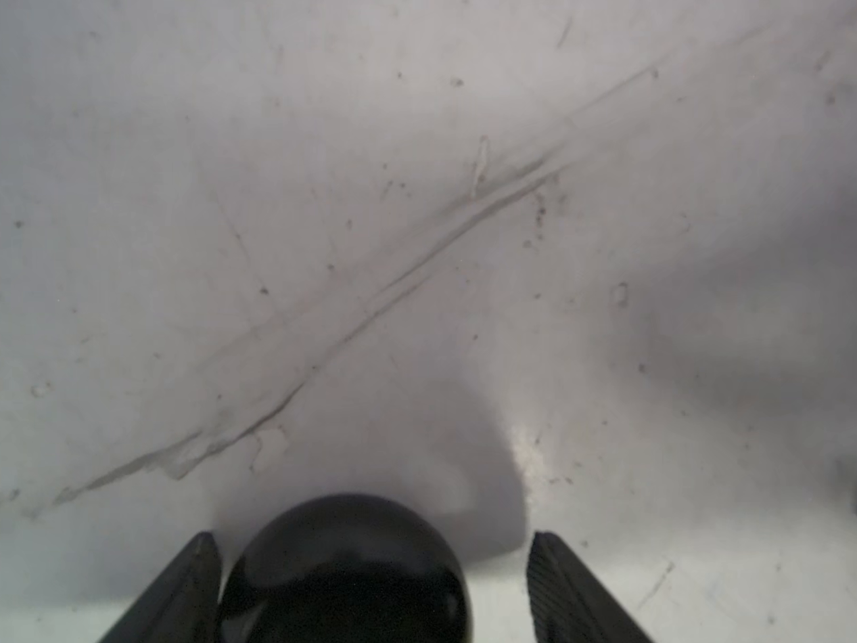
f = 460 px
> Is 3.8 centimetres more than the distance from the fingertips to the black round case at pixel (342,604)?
yes
